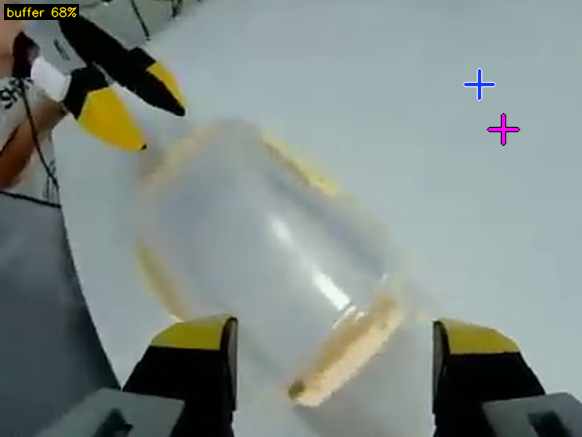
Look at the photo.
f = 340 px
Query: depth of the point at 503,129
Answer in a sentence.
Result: It's about 23.1 centimeters away.
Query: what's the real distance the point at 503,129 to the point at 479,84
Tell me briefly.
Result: Straight line: 5.9 centimeters.
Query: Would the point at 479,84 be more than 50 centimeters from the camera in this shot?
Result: No
